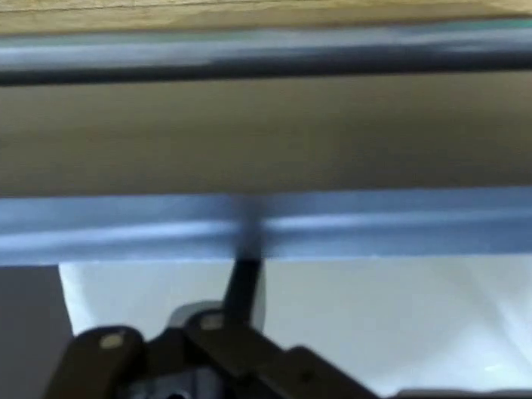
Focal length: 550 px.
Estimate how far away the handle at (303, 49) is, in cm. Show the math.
True size ≈ 1.3 cm
Edges: (303, 29), (304, 76)
Apparent size = √((304 - 303)² + (76 - 29)²) = 47 px
Distance = focal length · true size / apparent size = 550 · 1.3 / 47 = 15.2 cm
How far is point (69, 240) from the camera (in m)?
0.141
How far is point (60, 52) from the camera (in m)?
0.163
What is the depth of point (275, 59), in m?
0.162
